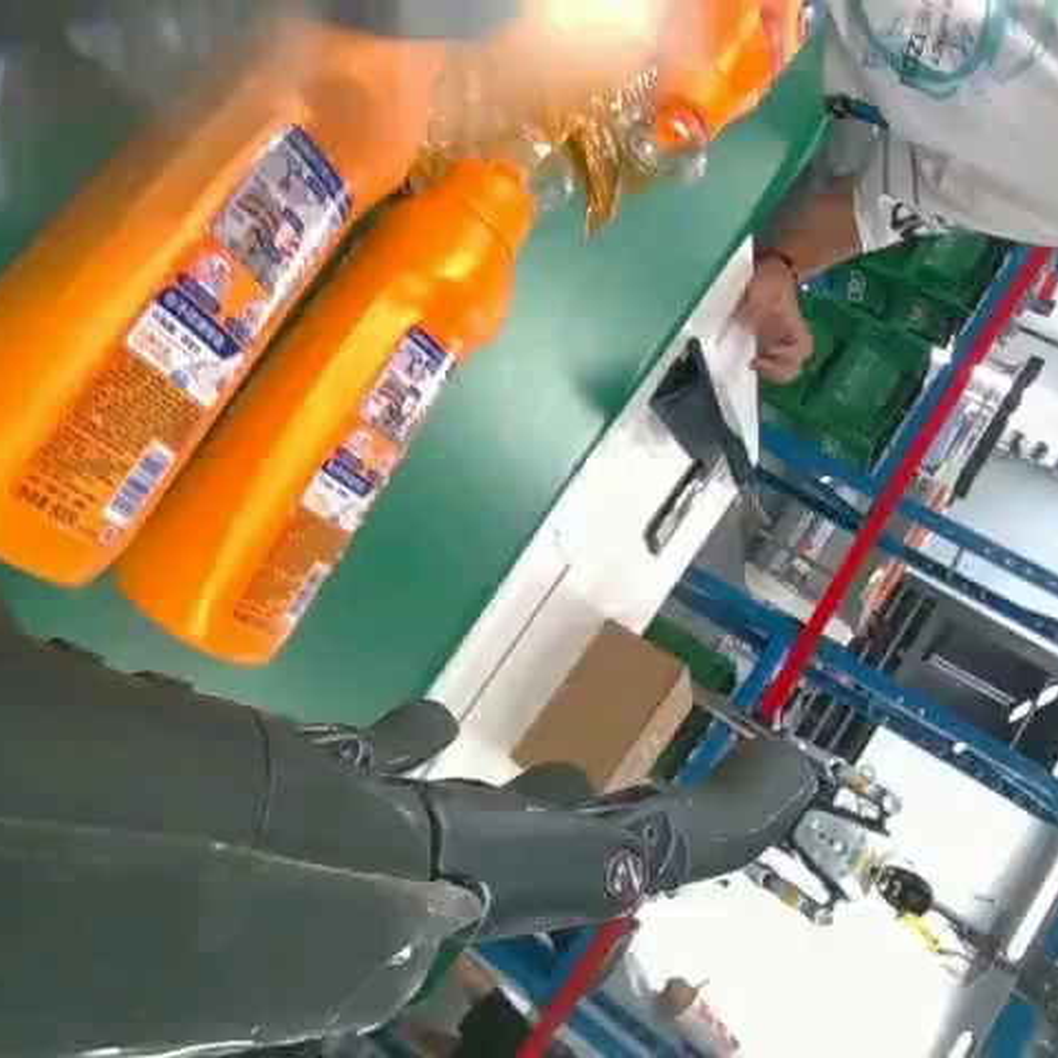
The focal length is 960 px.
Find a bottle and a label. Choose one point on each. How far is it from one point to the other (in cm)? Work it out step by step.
Bottle: pixel (234, 556), depth ≈ 41.3 cm
Label: pixel (137, 419), depth ≈ 32.0 cm
Gap across the image ≈ 4.8 cm
Depth gap = 41.3 - 32.0 = 9.3 cm
Distance = sqrt(gap across the image^2 + depth gap^2) = sqrt(4.8^2 + 9.3^2) = 10.5 cm
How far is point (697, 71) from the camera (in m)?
0.56
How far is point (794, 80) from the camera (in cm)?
80.5
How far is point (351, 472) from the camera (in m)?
0.44
